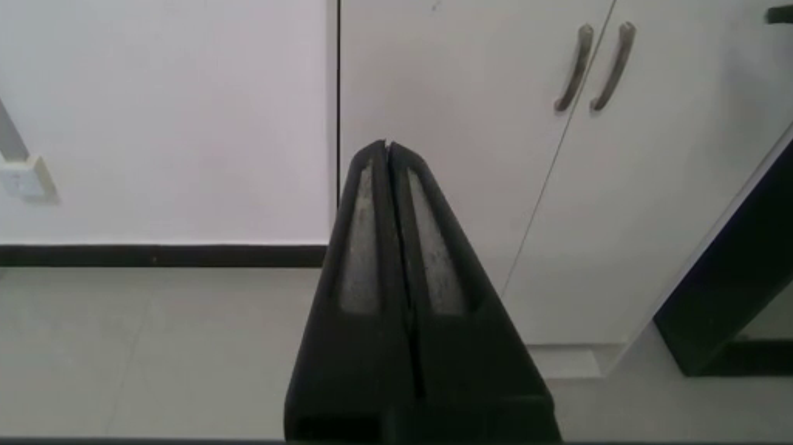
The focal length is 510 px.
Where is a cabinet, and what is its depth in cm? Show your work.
Location: (473, 113)
Endpoints: (337, 135), (789, 135)
Span in pixels = 789 − 337 = 452 px
True span ≈ 57.1 cm
Depth = focal length × true span / span in pixels = 510 × 57.1 / 452 = 64.4 cm
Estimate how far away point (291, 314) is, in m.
1.192
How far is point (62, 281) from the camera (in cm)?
124.2
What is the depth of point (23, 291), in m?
1.222
